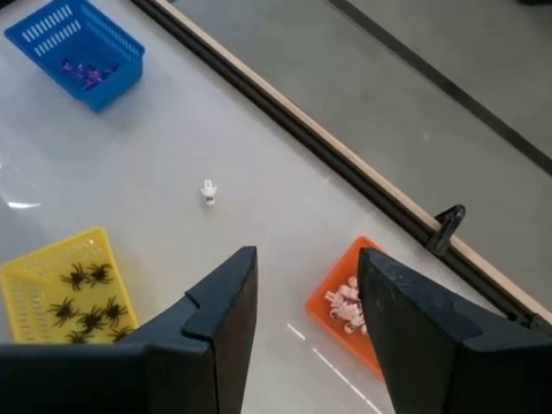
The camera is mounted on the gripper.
Q1. Hit the yellow basket near (39, 283) sideways toward the farthest side edge of the frame. Which way is that, left or right?
A1. right

Q2. If you stood in front of the camera looking at it, would the yellow basket near (39, 283) be on your left?
A2. no

